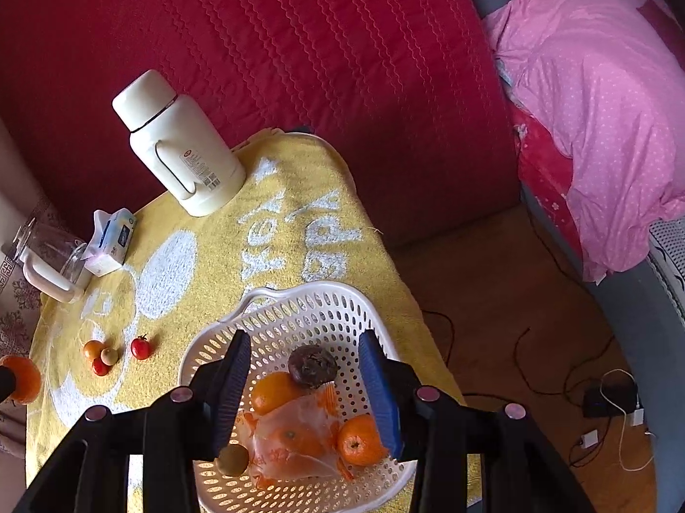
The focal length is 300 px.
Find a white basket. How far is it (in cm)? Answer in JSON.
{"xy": [305, 309], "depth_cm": 23.5}
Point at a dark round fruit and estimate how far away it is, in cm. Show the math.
Position in the image: (313, 365)
Edges: (290, 375), (332, 356)
Size in the image = sqrt((332 - 290)^2 + (375 - 356)^2) = 46 px
Real size ≈ 3.7 cm
Distance = focal length * real size / size in the image = 300 * 3.7 / 46 = 24.1 cm
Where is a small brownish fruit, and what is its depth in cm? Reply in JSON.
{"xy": [231, 460], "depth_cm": 18.7}
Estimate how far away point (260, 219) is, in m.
0.41
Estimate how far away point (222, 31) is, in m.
0.67
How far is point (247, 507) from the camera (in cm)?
16.1
